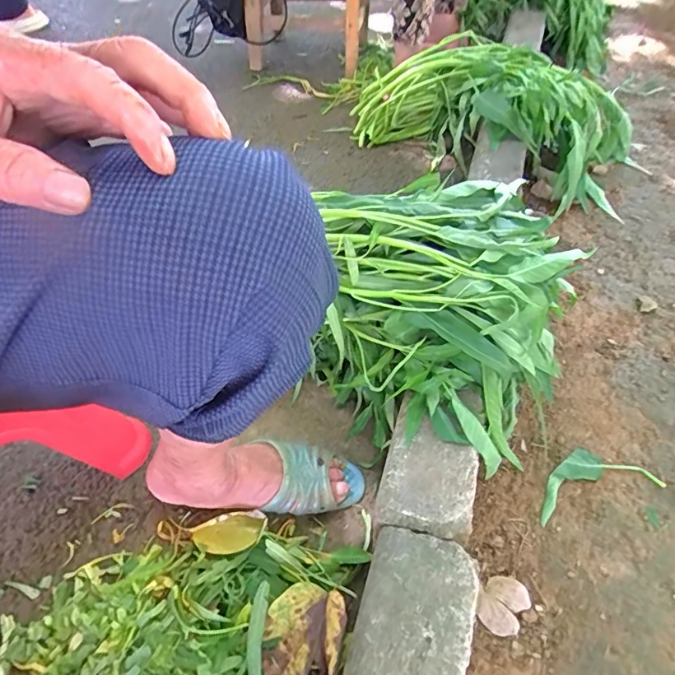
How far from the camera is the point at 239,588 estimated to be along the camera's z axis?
1.580 feet

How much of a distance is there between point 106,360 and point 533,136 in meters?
0.82

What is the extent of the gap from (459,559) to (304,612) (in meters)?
0.18

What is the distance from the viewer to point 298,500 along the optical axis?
1.753 ft

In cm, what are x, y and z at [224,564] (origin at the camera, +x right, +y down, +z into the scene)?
(-12.1, 24.2, 50.8)

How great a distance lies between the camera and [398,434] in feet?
1.59

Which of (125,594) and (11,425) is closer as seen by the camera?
(11,425)

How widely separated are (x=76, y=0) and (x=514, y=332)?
6.438 feet

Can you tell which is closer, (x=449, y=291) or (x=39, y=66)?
(x=39, y=66)

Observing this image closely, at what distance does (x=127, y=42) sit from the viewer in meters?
0.19

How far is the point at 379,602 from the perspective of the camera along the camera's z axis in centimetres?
38.7

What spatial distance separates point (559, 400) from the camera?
2.008 feet

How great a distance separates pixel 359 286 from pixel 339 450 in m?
0.21

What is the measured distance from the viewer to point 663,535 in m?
0.51

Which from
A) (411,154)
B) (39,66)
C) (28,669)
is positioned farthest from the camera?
(411,154)

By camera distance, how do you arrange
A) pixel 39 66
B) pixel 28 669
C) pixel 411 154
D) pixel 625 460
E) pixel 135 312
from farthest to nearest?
pixel 411 154 > pixel 625 460 > pixel 28 669 > pixel 135 312 > pixel 39 66

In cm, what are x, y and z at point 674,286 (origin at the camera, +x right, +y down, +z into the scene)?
(54.8, -8.2, 77.2)

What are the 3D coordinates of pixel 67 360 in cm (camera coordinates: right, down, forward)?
(-14.6, 1.2, 25.7)

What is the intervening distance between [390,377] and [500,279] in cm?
15.7

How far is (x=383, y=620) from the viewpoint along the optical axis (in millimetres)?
376

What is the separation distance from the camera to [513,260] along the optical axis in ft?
1.66

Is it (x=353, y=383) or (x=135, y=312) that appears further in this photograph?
(x=353, y=383)

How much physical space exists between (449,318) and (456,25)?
1.06 m
